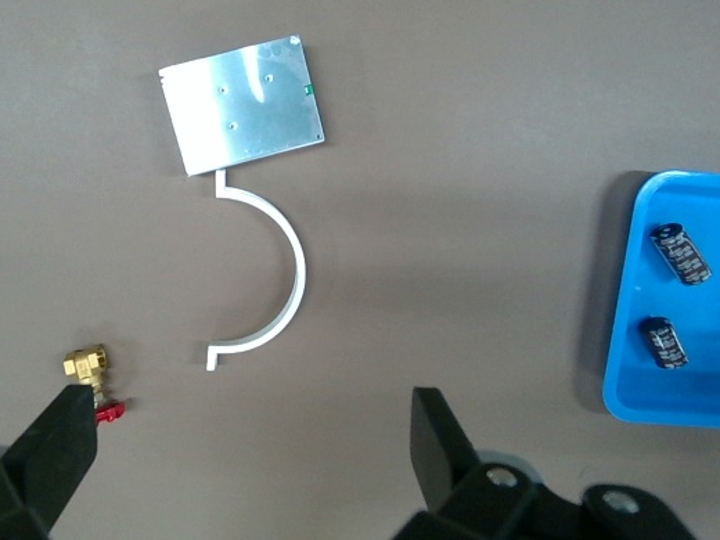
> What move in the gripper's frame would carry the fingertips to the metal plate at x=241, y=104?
Left 31 millimeters; up 132 millimeters; forward 334 millimeters
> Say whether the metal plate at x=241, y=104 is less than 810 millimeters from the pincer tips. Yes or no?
Yes
